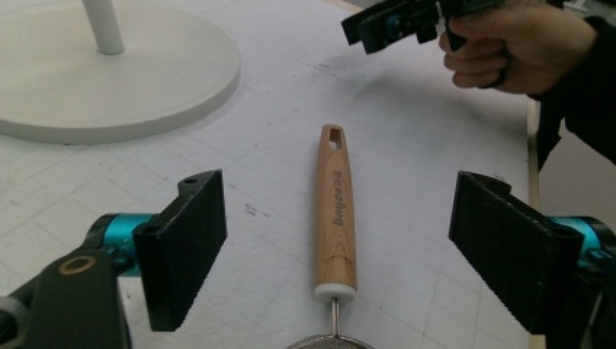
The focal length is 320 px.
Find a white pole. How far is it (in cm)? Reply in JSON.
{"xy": [112, 42], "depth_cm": 25.0}
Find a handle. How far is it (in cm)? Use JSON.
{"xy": [334, 220], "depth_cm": 17.1}
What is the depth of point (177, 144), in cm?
21.5
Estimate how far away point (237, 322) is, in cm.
14.5
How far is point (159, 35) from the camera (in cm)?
28.8
